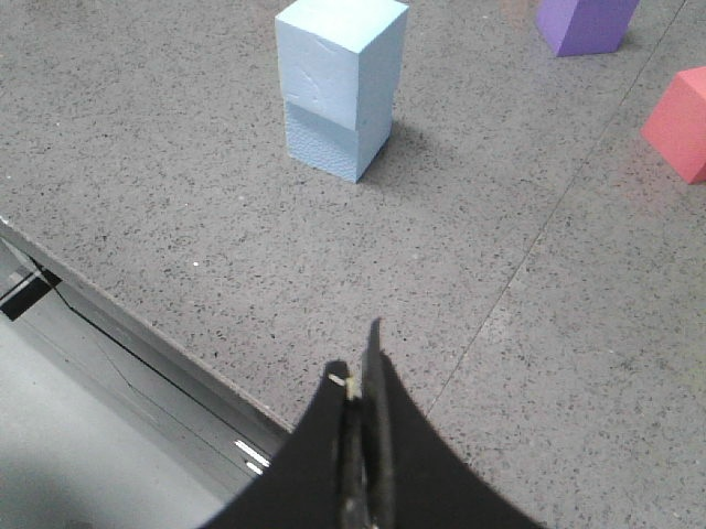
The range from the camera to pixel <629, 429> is 31.0 cm.
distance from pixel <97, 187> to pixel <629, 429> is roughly 38.2 cm
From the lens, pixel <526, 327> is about 34.5 cm away.
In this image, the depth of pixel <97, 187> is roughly 39.8 cm.
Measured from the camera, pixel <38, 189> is 39.5 cm away.
